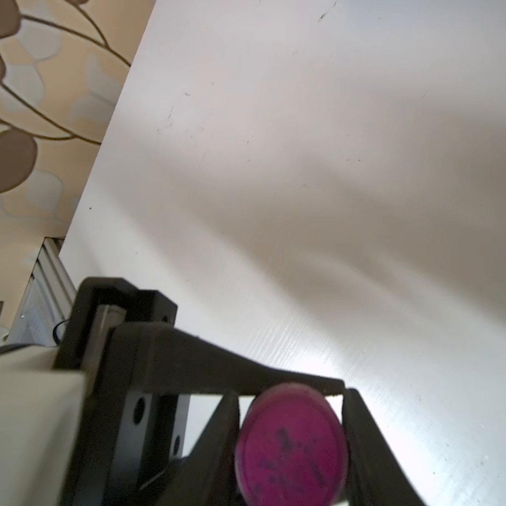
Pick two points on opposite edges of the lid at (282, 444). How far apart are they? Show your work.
Physical size ≈ 2.8 cm
Edge pixels: (236, 444), (346, 444)
Apparent size = 346 - 236 = 110 px
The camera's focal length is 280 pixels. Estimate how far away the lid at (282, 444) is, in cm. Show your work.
Distance from the camera = focal length · physical size / apparent size = 280 · 2.8 / 110 = 7.1 cm
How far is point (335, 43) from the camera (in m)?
0.236
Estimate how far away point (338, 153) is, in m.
0.223
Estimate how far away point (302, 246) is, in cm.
22.9
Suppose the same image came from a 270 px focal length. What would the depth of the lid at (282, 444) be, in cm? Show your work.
Distance from the camera = focal length · physical size / apparent size = 270 · 2.8 / 110 = 6.9 cm
